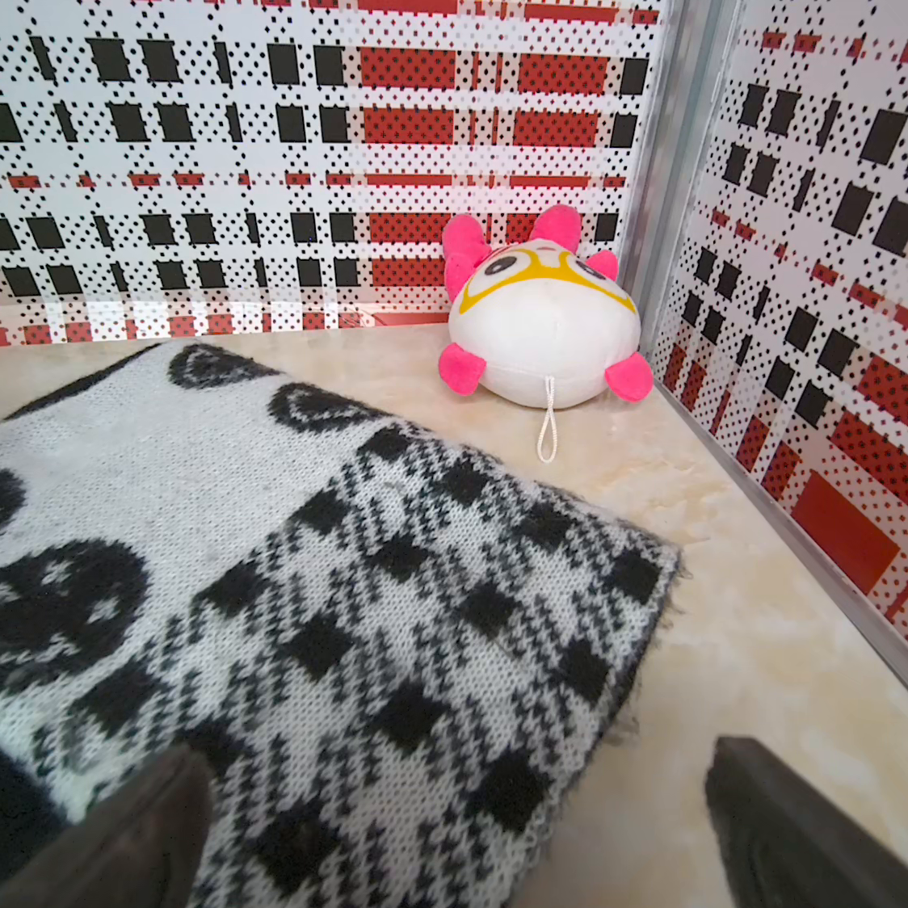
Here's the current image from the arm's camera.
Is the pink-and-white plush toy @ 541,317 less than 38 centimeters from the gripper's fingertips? yes
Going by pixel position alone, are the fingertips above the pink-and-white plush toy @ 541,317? no
